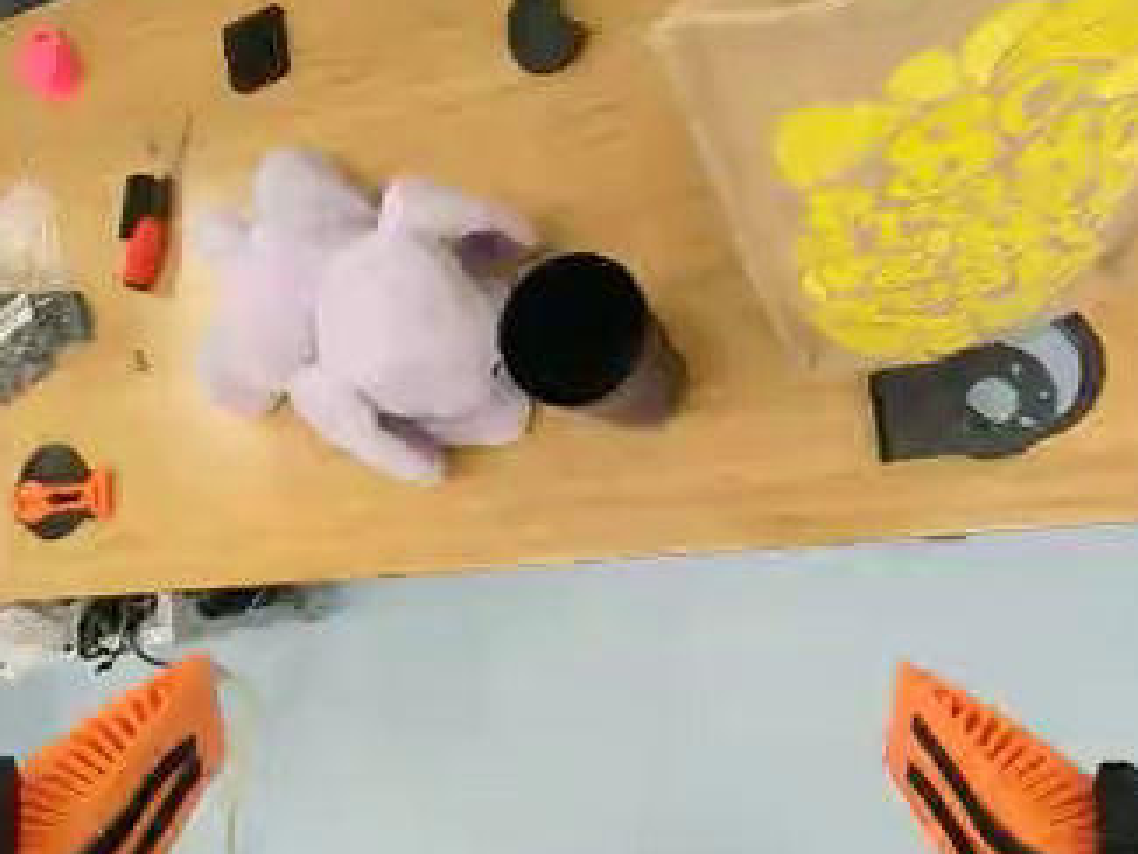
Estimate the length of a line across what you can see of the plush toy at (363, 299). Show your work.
True span ≈ 16.6 cm
Endpoints: (333, 437), (389, 188)
Span in the image = √((389 - 333)² + (437 - 188)²) = 255 px
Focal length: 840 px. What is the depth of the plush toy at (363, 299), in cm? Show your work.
Distance from the camera = focal length × true span / span in the image = 840 × 16.6 / 255 = 54.7 cm
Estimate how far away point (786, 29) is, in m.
0.287
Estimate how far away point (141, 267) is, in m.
0.777
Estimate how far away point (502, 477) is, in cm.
67.0
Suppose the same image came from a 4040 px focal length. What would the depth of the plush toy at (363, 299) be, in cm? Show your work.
Distance from the camera = focal length × true span / span in the image = 4040 × 16.6 / 255 = 263.0 cm
